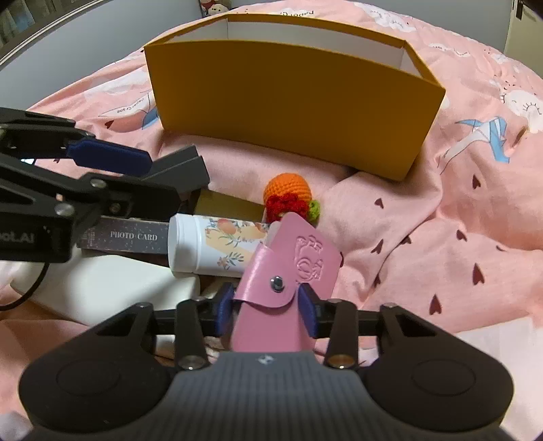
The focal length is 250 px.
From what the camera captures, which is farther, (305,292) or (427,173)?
(427,173)

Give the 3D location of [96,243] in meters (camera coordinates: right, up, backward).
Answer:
(-0.121, -0.014, -0.148)

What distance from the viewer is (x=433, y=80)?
173 millimetres

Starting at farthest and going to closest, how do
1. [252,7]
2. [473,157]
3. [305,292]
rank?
[252,7] > [473,157] > [305,292]

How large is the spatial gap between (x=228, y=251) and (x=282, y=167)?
0.12 m

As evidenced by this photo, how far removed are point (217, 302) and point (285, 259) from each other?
0.176 ft

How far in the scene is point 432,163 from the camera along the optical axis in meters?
0.22

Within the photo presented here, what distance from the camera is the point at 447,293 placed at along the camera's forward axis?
5.35 inches

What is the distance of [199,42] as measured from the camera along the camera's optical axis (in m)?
0.18

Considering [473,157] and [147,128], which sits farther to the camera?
[147,128]

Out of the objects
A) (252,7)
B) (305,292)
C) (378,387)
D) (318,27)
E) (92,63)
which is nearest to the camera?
(378,387)

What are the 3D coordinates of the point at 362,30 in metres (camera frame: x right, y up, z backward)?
(0.145, 0.295, -0.279)

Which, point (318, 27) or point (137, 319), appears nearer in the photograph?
point (137, 319)

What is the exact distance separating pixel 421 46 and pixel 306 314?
1.786ft

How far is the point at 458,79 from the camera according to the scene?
0.794 ft

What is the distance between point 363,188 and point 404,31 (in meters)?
0.81

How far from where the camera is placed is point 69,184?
7.0cm

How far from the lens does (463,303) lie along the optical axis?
12.4 centimetres

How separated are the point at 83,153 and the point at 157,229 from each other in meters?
0.08

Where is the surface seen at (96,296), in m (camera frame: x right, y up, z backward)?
(-0.113, -0.047, -0.132)

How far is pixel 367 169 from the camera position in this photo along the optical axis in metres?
0.24

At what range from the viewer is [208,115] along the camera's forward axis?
0.833ft

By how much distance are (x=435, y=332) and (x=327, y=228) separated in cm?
15.1
